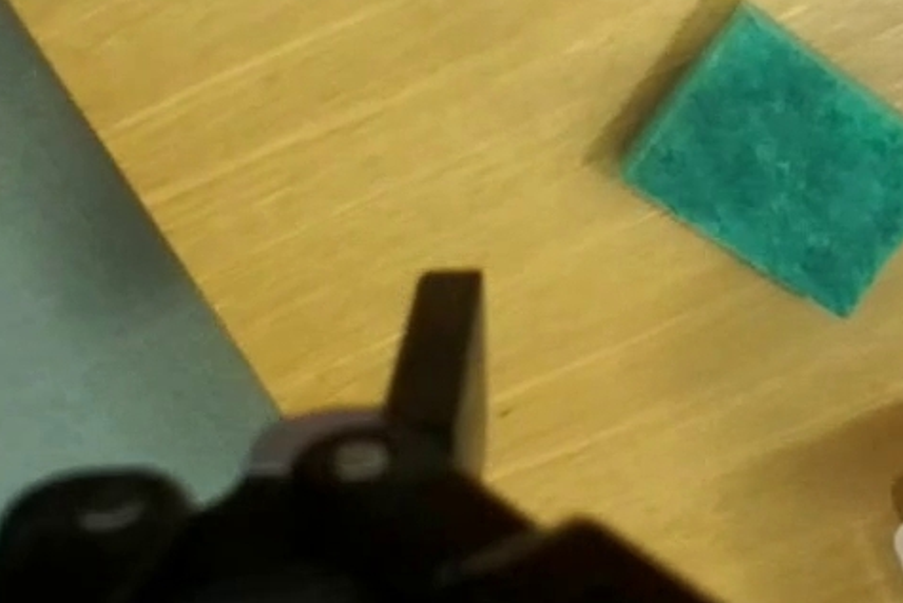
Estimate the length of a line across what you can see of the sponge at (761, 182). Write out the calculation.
Actual span ≈ 6.2 cm
Edge pixels: (716, 245), (842, 71)
Span in the image = √((842 - 716)² + (245 - 71)²) = 215 px
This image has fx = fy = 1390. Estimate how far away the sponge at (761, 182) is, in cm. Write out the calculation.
Depth = focal length · actual span / span in the image = 1390 · 6.2 / 215 = 40.1 cm
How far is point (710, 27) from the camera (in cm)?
40.8
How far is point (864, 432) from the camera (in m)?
0.459
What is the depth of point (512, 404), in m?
0.443
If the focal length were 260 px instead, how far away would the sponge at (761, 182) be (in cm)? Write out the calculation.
Depth = focal length · actual span / span in the image = 260 · 6.2 / 215 = 7.5 cm
